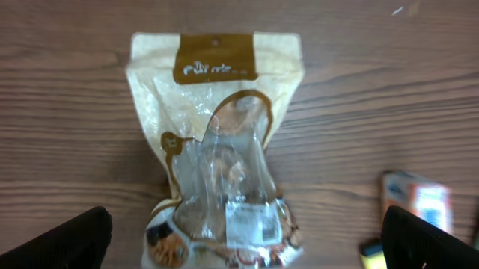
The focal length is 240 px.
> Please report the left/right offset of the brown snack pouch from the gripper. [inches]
0.9 in to the left
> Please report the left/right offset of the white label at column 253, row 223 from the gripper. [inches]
0.5 in to the right
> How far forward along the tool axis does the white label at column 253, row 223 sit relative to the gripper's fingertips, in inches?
Roughly 3.3 in
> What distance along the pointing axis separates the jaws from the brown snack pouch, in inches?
Roughly 5.8 in
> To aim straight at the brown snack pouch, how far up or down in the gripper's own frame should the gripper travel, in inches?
0.7 in up
